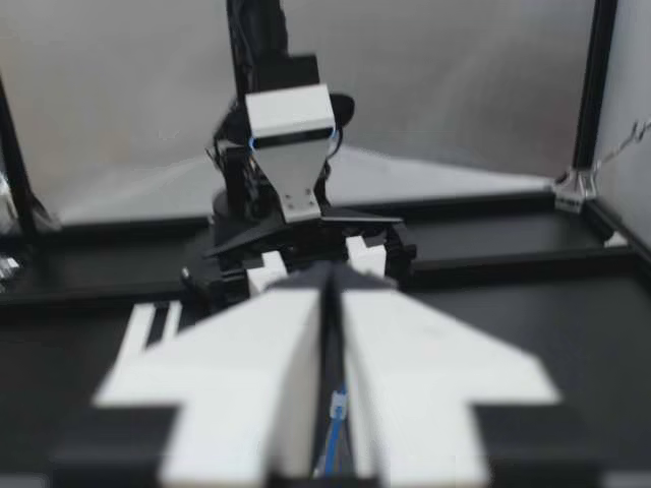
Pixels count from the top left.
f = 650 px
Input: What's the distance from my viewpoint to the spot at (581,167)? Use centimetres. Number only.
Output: 90.5
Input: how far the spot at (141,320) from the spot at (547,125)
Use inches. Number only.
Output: 27.6
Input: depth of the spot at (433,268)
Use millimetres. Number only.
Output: 690
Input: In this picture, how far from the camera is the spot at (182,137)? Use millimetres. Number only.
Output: 935
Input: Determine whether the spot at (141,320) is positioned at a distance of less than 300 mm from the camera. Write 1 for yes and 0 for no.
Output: 0
